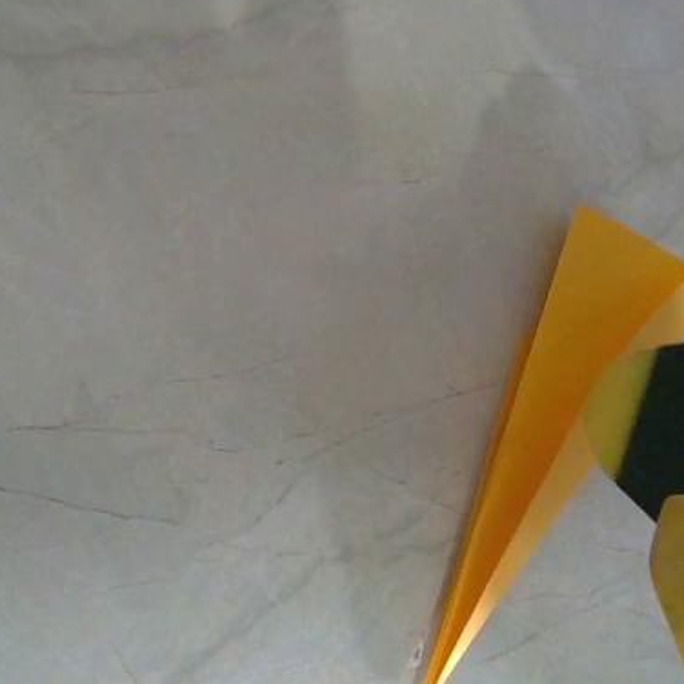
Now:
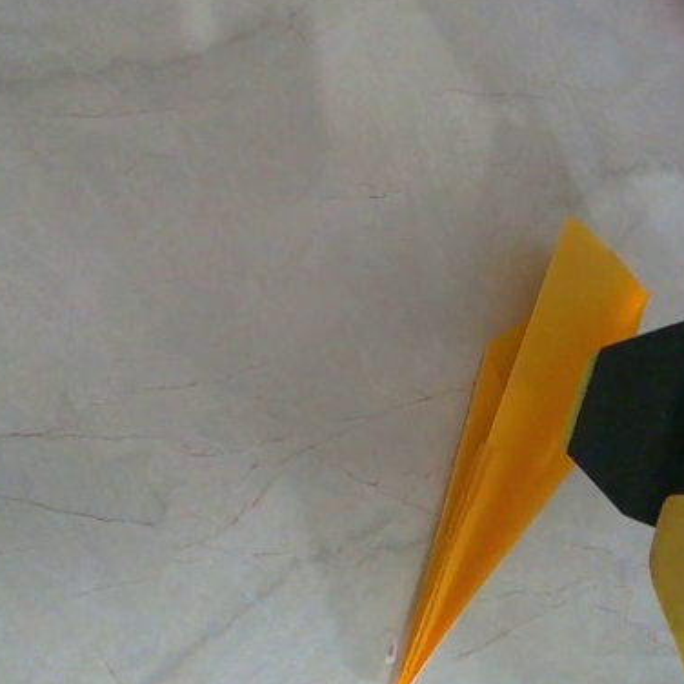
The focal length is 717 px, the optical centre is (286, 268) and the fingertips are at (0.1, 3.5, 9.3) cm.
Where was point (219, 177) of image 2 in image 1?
[246, 159]
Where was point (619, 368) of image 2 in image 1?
[682, 369]
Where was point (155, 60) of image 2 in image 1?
[181, 35]
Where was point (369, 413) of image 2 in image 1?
[398, 408]
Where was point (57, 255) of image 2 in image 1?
[76, 240]
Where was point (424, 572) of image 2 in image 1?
[449, 572]
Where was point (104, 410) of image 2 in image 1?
[124, 402]
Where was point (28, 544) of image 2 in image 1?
[44, 542]
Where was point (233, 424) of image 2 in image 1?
[258, 419]
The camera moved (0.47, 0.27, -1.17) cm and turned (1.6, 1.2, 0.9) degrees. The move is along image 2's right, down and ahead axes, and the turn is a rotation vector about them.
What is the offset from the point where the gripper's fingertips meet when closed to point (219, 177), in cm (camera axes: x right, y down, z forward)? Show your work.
Same point in image 1: (246, 159)
Lens distortion: small
Corrected for the turn = (246, 159) rotated by (-1.6, -1.2, -0.9) degrees = (230, 180)
Shift in x = 230 - 219 = 11 px
Pixels from centre = 230 - 286 = -56 px
Depth = (focal length · move right - pixels from centre · move ahead) / shift = (717 · 0.47 - (-56) · (-1.17)) / 11 = (336.99 - 65.52) / 11 = 271.47 / 11 = 24.7 cm
Right of the camera = (x - centre x) · depth / focal length = (219 - 286) · 24.7 / 717 = -2.3 cm
Down from the camera = (y - centre y) · depth / focal length = (177 - 268) · 24.7 / 717 = -3.1 cm
Offset = (right, down, depth) - fingertips = (-2.3, -3.1, 24.7) - (0.1, 3.5, 9.3) = (-2.4, -6.6, 15.4) cm
Between the fingers? no
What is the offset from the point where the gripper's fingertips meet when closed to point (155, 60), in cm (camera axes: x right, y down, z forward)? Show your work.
Same point in image 1: (181, 35)
Lens distortion: small
Corrected for the turn = (181, 35) rotated by (-1.6, -1.2, -0.9) degrees = (163, 58)
Shift in x = 163 - 155 = 8 px, too small to triangulate
Estimated depth ≈ 23.9 cm
Right of the camera = (x - centre x) · depth / focal length = (155 - 286) · 23.9 / 717 = -4.4 cm
Down from the camera = (y - centre y) · depth / focal length = (60 - 268) · 23.9 / 717 = -6.9 cm
Offset = (right, down, depth) - fingertips = (-4.4, -6.9, 23.9) - (0.1, 3.5, 9.3) = (-4.5, -10.4, 14.6) cm
Between the fingers? no
